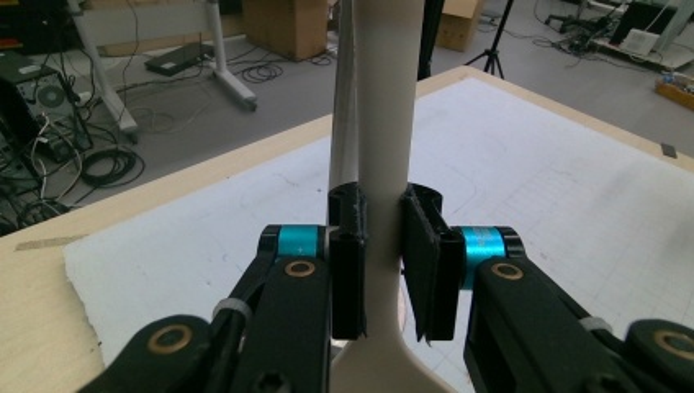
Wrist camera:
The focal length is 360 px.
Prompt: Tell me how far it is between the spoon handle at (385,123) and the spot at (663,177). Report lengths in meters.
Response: roughly 0.691 m

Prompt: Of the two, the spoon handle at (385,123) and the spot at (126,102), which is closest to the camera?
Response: The spoon handle at (385,123), I think.

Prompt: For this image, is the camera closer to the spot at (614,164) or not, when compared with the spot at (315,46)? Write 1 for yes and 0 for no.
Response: 1

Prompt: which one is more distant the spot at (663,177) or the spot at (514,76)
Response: Looks like the spot at (514,76).

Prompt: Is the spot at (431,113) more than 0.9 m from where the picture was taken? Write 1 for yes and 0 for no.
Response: 0

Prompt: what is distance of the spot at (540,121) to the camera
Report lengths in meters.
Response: I'd say 0.669 m.

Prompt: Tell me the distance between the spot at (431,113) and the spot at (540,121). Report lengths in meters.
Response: Approximately 0.214 m.

